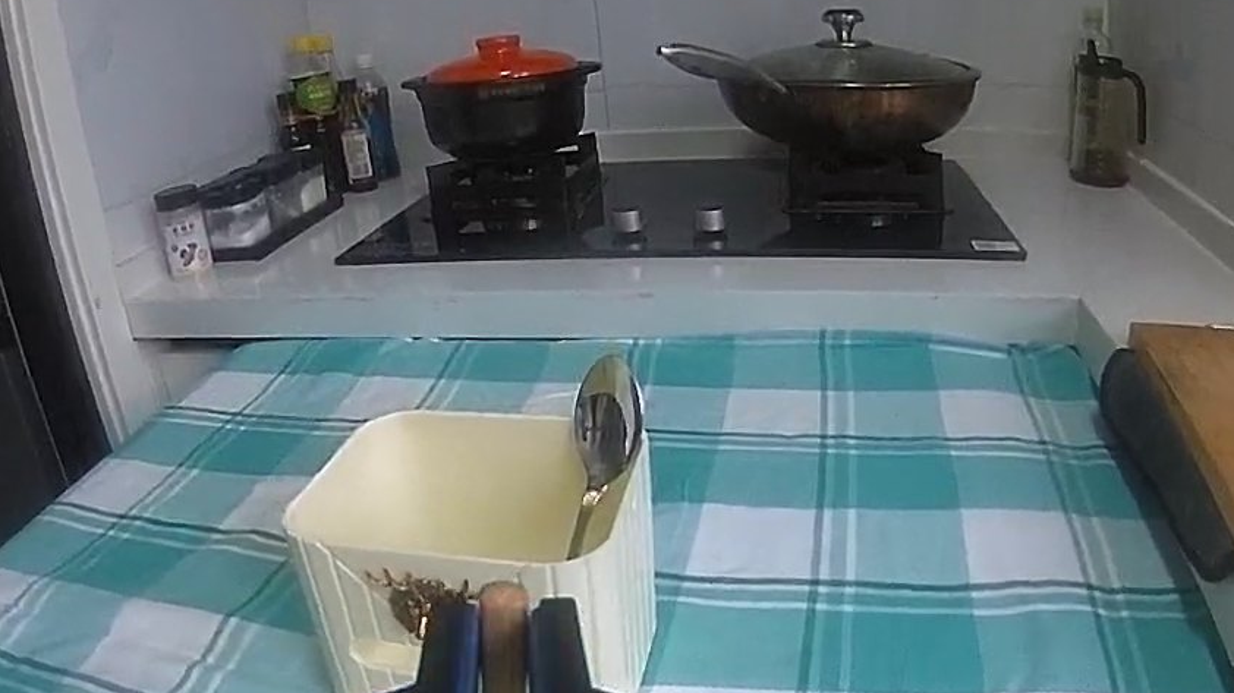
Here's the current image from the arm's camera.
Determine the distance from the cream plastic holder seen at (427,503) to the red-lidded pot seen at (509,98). roughly 63.7 centimeters
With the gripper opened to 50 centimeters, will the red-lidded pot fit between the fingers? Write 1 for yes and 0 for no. 1
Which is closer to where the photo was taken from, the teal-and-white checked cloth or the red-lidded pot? the teal-and-white checked cloth
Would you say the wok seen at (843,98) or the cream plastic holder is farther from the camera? the wok
